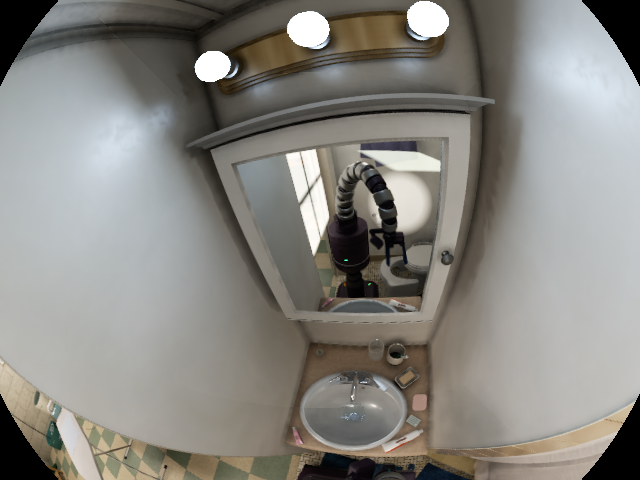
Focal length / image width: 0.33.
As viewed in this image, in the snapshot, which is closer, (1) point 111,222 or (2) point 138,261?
(1) point 111,222

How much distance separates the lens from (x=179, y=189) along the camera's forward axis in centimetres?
36.5

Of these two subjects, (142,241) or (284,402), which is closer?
(142,241)

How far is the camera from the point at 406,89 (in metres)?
0.346

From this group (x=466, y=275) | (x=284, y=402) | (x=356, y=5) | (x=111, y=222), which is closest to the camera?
(x=111, y=222)

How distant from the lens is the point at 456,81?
30.1cm

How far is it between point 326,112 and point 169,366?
542mm

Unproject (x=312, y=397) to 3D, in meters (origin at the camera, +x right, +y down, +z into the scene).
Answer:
(-0.036, 0.758, 0.836)

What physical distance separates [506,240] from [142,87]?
769 millimetres

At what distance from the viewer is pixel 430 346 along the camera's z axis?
87.7cm

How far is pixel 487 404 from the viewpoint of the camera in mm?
269

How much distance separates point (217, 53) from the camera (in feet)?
0.844

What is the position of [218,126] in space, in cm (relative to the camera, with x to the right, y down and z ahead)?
(-26.8, -30.0, 46.6)

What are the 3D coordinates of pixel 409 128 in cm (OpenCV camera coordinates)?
(14.5, -18.1, 29.4)

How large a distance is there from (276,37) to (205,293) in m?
0.585

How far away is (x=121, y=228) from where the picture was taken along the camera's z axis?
239mm

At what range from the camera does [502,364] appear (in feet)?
0.877

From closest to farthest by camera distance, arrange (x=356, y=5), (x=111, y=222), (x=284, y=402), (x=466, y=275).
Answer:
(x=111, y=222)
(x=356, y=5)
(x=466, y=275)
(x=284, y=402)

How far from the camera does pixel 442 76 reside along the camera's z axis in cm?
30.5

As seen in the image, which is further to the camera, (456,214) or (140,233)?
(456,214)

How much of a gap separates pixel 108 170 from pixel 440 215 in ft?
1.980

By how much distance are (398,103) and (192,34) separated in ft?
1.744

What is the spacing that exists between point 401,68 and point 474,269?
1.730 feet
